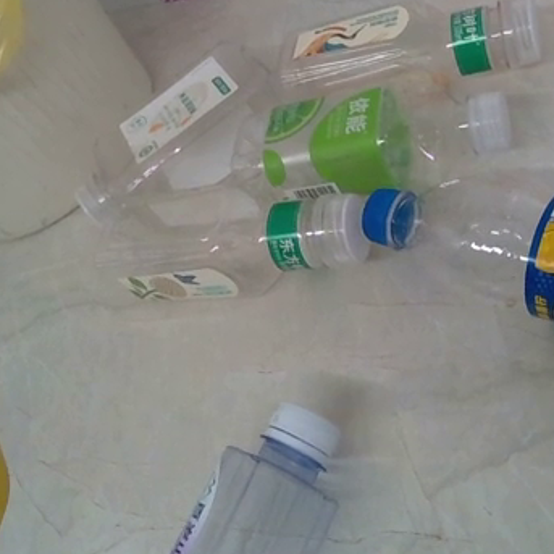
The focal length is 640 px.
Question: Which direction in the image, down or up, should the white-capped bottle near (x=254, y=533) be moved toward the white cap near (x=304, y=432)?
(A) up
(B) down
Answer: A

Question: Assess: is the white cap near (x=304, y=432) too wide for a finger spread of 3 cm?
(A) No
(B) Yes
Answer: A

